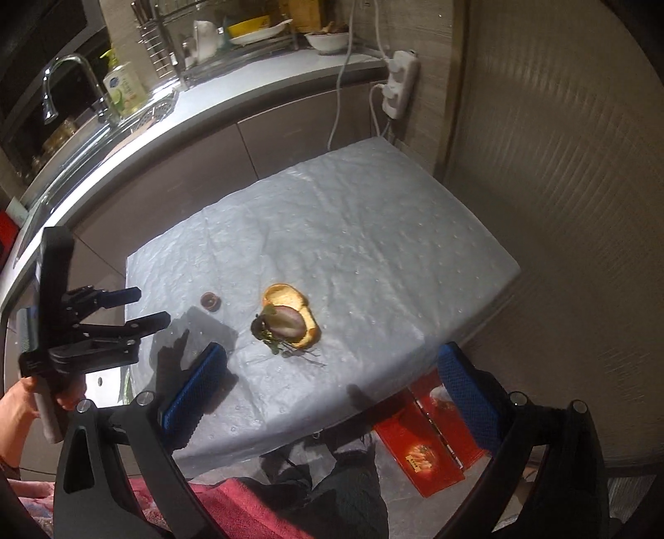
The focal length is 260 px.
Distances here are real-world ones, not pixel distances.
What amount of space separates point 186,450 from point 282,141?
57.0 centimetres

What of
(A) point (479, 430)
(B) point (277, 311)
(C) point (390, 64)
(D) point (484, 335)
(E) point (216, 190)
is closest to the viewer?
(A) point (479, 430)

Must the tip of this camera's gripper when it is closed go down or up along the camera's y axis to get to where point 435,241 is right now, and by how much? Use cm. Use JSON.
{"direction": "up", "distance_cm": 8.1}

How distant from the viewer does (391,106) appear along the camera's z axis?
0.46 m

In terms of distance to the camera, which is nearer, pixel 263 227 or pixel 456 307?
pixel 456 307

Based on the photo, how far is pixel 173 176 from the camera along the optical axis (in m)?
0.42

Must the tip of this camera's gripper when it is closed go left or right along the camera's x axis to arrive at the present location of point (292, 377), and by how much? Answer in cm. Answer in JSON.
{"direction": "left", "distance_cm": 4.4}

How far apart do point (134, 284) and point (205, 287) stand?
7.00 inches

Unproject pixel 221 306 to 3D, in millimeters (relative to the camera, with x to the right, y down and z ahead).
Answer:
(-148, 46, 321)

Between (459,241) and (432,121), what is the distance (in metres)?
0.28

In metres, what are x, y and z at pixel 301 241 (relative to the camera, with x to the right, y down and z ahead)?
(-0.043, -0.045, 0.359)

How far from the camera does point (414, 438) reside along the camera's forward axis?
0.60m

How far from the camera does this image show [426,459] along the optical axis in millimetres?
560

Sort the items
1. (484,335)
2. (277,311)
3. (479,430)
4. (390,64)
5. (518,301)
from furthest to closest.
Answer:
1. (484,335)
2. (518,301)
3. (390,64)
4. (277,311)
5. (479,430)

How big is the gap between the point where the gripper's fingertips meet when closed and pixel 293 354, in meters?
0.17

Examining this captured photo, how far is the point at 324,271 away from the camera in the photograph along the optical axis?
0.33 m

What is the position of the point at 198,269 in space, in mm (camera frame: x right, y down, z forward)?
(-204, -5, 357)

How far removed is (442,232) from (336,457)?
862mm

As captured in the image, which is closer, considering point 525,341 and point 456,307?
point 456,307

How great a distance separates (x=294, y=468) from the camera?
74.8cm

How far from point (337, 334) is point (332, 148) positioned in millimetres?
446

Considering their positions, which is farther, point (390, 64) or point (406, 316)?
point (390, 64)

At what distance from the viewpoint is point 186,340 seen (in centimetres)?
30.0

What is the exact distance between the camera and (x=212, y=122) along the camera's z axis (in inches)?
14.90

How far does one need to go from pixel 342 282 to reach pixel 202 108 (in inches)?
16.04

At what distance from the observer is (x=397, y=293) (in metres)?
0.30

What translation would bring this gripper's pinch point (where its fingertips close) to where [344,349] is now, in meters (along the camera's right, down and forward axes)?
(0.013, 0.049, 0.148)
